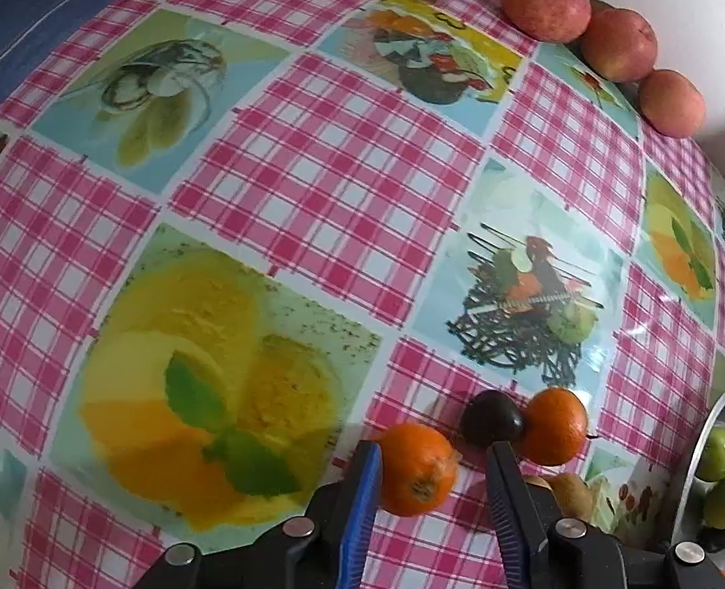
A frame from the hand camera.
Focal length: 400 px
The estimated depth of point (x=462, y=84) from the camera is 0.229m.
The image puts the orange at (x=417, y=471) at a depth of 0.117m.
From where the picture was taken, point (x=334, y=391) is about 0.162m away.
